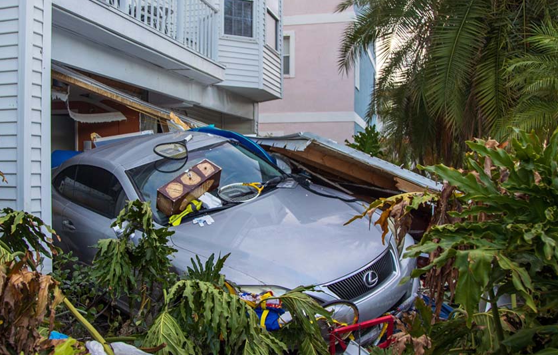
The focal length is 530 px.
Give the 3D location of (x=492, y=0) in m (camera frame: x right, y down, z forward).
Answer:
(3.18, -2.64, 8.16)

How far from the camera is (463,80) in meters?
8.25

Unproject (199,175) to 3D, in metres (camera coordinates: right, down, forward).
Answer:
(-0.74, -0.01, 4.84)

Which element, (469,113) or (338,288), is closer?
(338,288)

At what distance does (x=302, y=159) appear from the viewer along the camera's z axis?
626 centimetres

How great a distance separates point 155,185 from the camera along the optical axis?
16.1ft

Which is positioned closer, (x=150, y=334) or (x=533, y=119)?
(x=150, y=334)

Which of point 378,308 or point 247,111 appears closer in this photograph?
point 378,308

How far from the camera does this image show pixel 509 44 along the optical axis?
8.01 m

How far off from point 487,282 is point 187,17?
27.9ft

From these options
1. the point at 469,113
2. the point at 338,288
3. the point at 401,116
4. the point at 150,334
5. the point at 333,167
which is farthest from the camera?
the point at 401,116

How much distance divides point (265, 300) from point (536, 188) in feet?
5.78

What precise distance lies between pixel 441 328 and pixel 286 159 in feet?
13.1

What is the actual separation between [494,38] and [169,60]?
4.96m

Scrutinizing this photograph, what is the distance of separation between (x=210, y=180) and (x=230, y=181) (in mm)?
337

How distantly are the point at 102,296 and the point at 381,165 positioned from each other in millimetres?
3265

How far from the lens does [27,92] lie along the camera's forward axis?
479 cm

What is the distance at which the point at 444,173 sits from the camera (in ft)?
6.90

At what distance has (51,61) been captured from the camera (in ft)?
20.1

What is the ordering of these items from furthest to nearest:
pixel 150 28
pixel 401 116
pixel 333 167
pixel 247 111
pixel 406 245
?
pixel 247 111
pixel 401 116
pixel 150 28
pixel 333 167
pixel 406 245

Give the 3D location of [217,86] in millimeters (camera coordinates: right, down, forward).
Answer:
(-1279, -1879, 10814)

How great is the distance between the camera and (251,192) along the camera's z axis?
5159 mm

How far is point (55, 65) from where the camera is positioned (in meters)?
6.16
